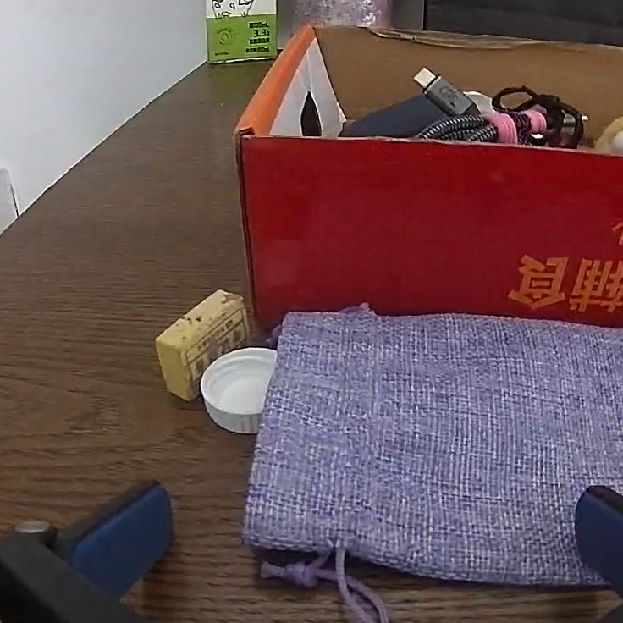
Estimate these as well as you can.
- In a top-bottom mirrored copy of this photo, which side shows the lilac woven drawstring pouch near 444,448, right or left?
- Right
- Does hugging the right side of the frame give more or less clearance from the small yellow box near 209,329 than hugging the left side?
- More
